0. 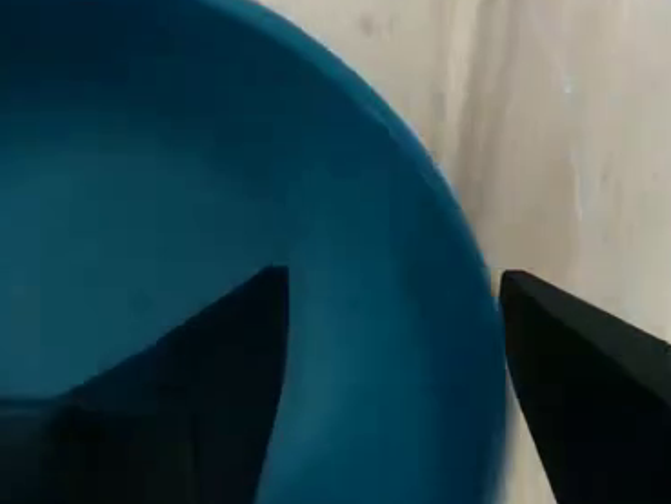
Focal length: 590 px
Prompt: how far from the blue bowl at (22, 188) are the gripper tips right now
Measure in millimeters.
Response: Roughly 83 millimeters

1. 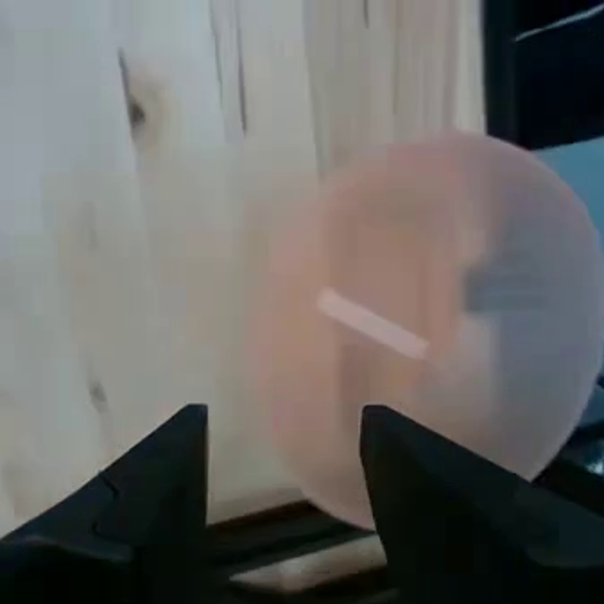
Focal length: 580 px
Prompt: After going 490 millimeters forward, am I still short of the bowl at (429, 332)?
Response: No

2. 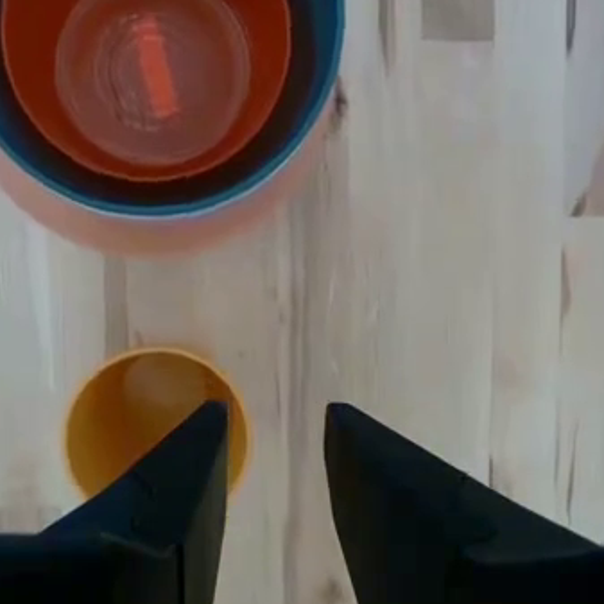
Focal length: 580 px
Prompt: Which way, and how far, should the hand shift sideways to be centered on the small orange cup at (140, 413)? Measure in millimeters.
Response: 57 millimeters to the left

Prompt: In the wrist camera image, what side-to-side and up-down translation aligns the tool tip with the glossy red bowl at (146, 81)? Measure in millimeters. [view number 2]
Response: 52 millimeters to the left, then 75 millimeters up

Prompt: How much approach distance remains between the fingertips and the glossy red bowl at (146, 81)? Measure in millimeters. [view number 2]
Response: Roughly 251 millimeters

